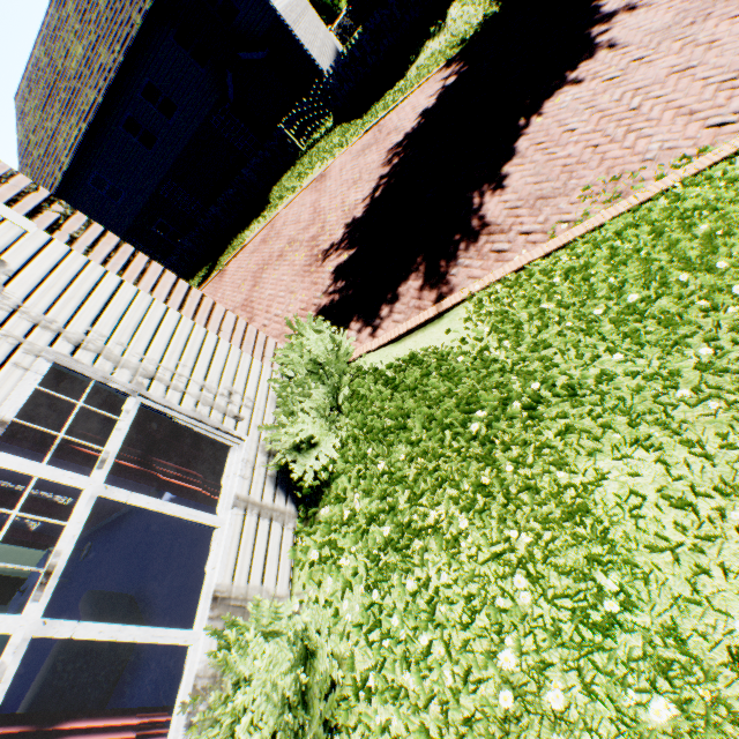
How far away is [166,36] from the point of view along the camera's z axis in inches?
619

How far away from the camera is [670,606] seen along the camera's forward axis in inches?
89.0

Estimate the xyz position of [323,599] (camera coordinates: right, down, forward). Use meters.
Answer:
(-0.41, 2.06, 3.30)

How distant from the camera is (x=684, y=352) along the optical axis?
3141 millimetres

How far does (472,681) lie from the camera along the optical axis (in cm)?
230

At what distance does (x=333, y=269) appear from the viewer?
8.17 m

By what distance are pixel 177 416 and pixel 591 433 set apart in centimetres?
392

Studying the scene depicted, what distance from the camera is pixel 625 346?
344 centimetres

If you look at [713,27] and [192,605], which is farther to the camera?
[713,27]

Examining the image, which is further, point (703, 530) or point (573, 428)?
point (573, 428)

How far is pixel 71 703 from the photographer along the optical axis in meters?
4.66

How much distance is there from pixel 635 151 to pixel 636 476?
4.31m

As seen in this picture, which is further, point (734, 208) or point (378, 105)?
point (378, 105)

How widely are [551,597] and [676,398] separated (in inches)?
72.2

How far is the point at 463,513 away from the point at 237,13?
21.4 metres

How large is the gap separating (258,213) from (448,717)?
56.9 ft

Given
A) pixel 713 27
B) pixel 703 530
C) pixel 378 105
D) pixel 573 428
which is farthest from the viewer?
pixel 378 105

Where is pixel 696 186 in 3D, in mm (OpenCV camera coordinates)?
(3487, -1949, 3936)

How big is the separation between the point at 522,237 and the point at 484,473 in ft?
11.5

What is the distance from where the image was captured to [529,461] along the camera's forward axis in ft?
10.5

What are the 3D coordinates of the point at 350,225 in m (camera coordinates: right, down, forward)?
(-0.46, -3.45, 8.87)

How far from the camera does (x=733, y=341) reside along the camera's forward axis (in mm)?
2947

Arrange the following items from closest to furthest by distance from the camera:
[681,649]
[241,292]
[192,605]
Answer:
[681,649], [192,605], [241,292]
